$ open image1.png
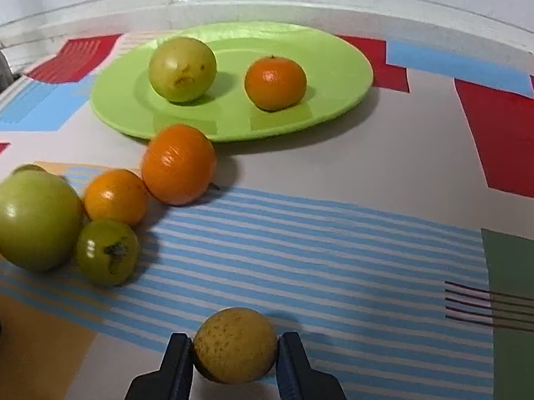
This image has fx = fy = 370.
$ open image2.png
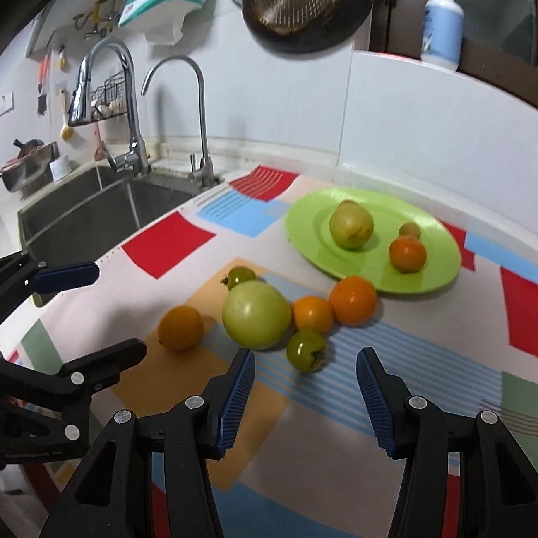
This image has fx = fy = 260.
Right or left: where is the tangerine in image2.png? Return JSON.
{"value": "right"}
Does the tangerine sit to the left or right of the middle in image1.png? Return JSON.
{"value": "left"}
